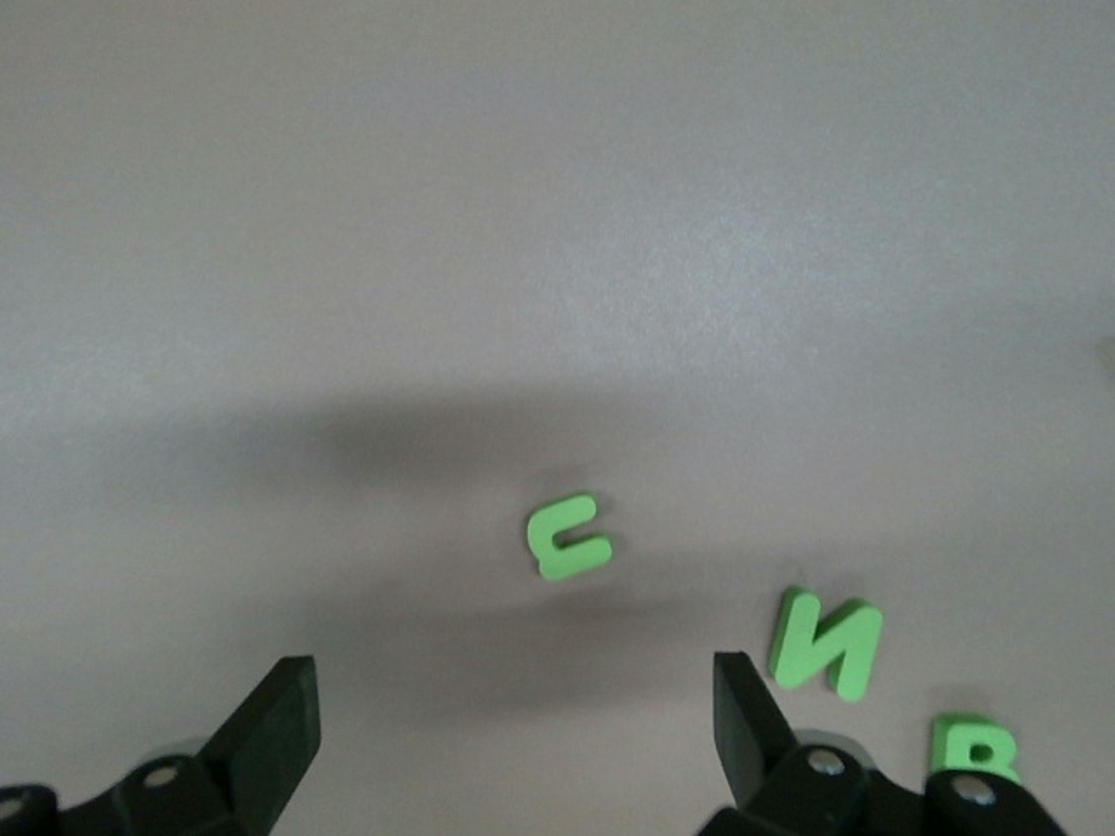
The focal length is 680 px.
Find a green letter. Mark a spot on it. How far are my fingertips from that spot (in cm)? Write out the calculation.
Where the fingertips would meet: at (516, 666), depth ≈ 16.4 cm
Green letter: at (842, 645), depth ≈ 21.4 cm
Forward = object depth − fingertip depth = 21.4 − 16.4 = 5.0 cm
Right of the fingertips ≈ 10.1 cm
Down from the fingertips ≈ 1.2 cm
Total distance = √(forward² + right² + down²) = √(5.0² + 10.1² + 1.2²) = 11.3 cm
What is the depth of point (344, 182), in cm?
21.3
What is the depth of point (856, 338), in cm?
21.4
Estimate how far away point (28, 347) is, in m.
0.220
